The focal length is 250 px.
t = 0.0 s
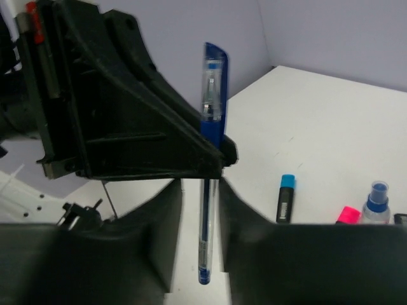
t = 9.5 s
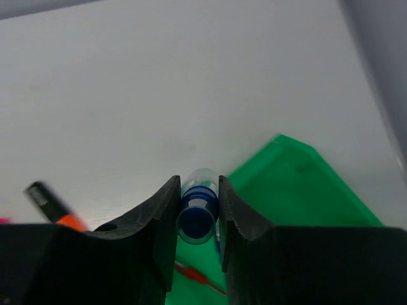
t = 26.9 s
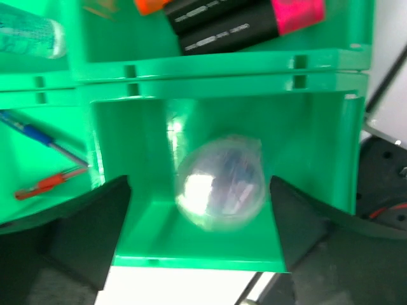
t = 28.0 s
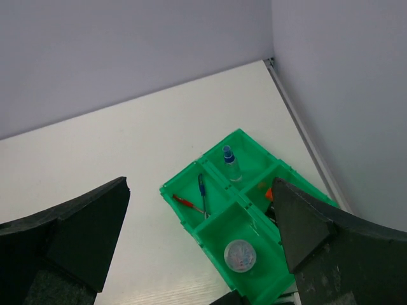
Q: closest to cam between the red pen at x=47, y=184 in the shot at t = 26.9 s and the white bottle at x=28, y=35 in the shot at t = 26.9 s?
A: The white bottle
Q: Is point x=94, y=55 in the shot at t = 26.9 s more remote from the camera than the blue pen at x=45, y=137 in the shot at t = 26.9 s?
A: Nope
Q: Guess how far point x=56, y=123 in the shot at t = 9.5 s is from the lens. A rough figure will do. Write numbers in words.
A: Thirty-nine centimetres
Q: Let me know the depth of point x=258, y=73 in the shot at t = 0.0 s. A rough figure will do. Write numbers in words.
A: Ninety-one centimetres
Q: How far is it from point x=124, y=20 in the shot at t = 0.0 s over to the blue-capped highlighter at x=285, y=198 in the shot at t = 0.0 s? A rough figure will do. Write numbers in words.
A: Forty centimetres
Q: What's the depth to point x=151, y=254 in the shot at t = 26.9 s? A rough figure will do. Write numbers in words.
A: Sixteen centimetres
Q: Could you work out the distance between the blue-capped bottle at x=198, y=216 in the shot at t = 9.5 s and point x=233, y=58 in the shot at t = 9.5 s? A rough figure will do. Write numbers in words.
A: Thirty-five centimetres
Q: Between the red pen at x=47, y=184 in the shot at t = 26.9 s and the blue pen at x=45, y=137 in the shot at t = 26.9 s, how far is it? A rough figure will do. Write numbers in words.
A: Five centimetres
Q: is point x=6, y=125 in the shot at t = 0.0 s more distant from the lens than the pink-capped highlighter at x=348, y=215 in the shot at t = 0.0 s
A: Nope
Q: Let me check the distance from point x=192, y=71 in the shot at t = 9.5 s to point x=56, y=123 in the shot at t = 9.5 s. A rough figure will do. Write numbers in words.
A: Twenty-three centimetres
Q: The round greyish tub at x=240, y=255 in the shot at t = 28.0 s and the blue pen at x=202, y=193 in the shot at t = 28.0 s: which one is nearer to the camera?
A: The round greyish tub
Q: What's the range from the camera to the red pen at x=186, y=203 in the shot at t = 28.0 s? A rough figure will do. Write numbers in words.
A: Sixty-one centimetres
